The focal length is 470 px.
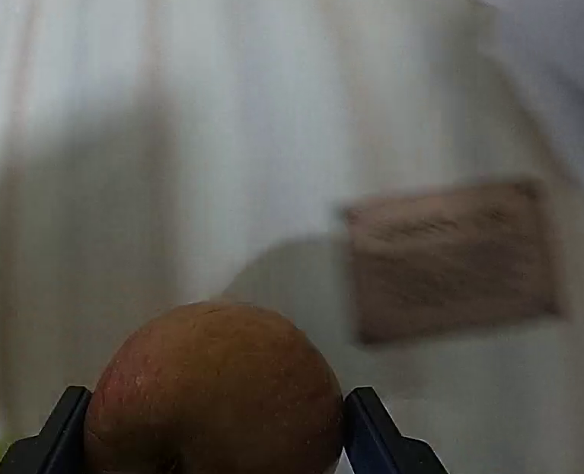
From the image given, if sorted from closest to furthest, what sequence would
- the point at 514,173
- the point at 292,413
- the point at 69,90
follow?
the point at 292,413 < the point at 514,173 < the point at 69,90

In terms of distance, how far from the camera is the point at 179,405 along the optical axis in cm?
8.0

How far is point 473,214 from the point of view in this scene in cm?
14.9

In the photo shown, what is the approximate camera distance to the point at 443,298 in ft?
0.47

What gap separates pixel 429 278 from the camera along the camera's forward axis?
0.15 m

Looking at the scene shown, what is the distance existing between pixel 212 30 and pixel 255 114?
4.9cm

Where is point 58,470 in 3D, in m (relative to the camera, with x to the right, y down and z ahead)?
(-0.042, 0.043, 0.071)

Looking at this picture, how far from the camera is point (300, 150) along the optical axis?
16.5 centimetres

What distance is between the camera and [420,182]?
6.08 inches

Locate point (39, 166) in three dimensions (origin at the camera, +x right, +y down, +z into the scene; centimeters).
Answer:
(-11.3, -3.4, 19.0)

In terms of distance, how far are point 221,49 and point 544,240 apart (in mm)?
143

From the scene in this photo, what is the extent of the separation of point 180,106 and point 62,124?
0.06 m

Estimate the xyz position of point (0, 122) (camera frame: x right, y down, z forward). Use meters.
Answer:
(-0.147, -0.062, 0.203)

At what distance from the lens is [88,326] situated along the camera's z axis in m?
0.17

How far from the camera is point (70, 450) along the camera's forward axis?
79 millimetres

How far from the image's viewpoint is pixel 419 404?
0.14 meters

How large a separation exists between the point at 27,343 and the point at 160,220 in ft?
0.26

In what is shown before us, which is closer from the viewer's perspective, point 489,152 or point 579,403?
point 579,403

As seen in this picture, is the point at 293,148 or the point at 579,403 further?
the point at 293,148

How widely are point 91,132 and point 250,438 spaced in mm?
158

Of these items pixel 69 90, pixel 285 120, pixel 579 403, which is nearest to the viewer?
pixel 579 403

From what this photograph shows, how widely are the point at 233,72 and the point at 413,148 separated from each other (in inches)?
3.02

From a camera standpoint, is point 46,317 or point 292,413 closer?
point 292,413
